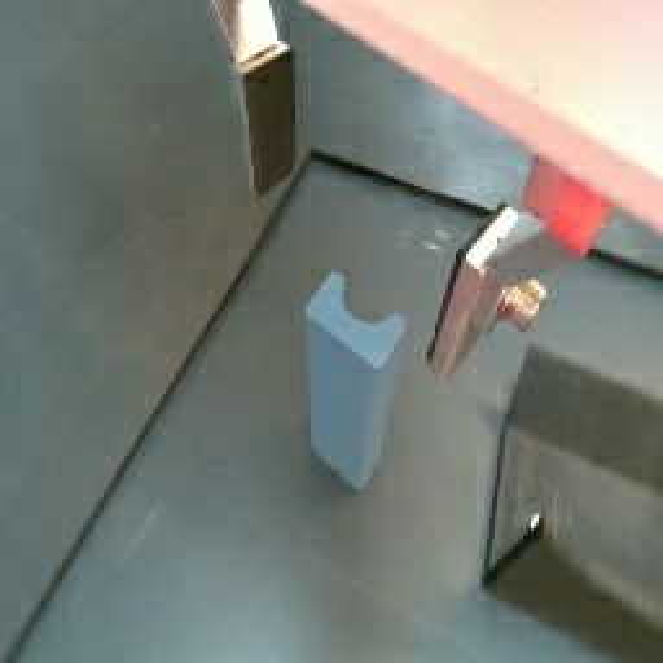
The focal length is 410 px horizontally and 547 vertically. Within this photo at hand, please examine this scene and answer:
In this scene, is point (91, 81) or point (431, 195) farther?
point (431, 195)

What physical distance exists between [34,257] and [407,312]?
23.6 centimetres

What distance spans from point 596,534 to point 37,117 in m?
0.358

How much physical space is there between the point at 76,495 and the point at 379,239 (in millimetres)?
251

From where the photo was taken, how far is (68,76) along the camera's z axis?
9.43 inches

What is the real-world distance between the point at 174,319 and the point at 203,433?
6.1cm

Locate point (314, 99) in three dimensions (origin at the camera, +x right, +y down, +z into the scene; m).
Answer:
(-0.009, -0.163, 0.375)

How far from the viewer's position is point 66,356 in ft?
0.734

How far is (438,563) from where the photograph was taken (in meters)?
0.222

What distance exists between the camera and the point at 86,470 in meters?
0.225

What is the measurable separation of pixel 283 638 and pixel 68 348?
166 millimetres

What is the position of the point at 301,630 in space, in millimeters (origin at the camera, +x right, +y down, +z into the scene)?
(-11, 114, 207)

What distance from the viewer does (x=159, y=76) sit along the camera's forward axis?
279mm

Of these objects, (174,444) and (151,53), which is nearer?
(174,444)

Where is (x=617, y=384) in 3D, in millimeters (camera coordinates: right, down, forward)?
(170, 22, 232)

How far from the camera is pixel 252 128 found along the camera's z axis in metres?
0.131

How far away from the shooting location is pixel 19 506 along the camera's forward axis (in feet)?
0.665

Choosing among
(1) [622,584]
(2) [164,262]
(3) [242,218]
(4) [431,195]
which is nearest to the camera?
(1) [622,584]

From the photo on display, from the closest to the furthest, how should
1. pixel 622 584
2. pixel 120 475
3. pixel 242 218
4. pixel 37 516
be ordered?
pixel 622 584, pixel 37 516, pixel 120 475, pixel 242 218

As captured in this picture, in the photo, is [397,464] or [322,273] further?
[322,273]

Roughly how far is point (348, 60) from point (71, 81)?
22.4 cm

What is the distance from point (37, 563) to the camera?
20.6 centimetres

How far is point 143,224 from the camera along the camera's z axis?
0.262 m
